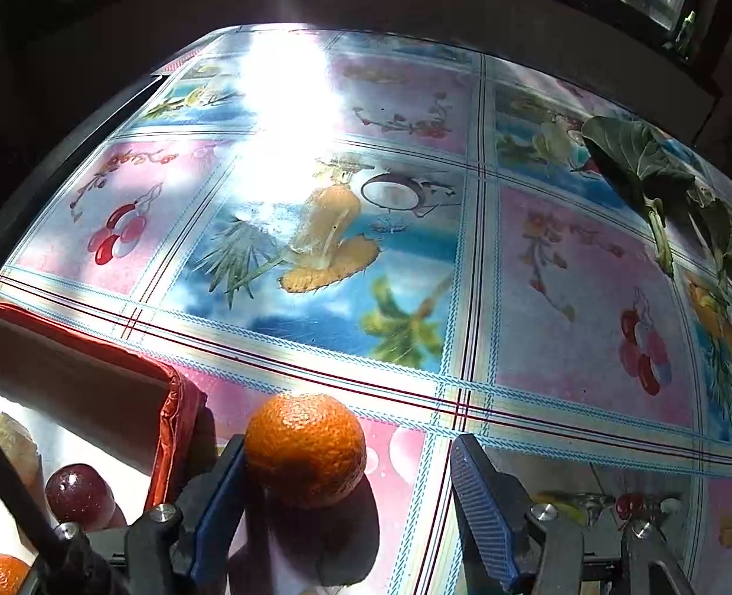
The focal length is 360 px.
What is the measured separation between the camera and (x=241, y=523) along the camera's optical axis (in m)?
0.101

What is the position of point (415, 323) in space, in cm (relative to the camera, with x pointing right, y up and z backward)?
(2.0, -1.0, -14.7)

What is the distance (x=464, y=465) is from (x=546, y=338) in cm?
7.7

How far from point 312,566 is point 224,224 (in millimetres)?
160

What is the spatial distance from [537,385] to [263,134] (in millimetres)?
217

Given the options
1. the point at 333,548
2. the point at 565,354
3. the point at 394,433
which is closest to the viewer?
the point at 333,548

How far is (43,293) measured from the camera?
0.149 m

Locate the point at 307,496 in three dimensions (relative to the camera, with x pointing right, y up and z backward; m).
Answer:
(-0.016, -0.055, -0.089)

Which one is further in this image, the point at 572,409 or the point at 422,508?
the point at 572,409

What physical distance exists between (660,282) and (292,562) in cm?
24.9

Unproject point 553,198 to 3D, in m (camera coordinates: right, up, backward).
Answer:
(0.117, 0.065, -0.202)

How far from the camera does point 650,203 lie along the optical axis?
0.687ft

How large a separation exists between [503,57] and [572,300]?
0.315 metres

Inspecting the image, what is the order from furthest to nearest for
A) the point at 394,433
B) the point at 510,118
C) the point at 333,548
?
the point at 510,118, the point at 394,433, the point at 333,548

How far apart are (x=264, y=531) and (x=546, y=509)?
0.294 ft

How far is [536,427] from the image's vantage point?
0.407 feet

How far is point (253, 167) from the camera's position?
0.200 m

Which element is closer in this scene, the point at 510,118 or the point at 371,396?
the point at 371,396

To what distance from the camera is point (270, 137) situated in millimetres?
219

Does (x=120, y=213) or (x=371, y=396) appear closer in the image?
(x=371, y=396)

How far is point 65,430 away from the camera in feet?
0.352

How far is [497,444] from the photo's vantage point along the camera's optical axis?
0.121m

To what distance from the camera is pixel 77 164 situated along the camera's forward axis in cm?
21.7
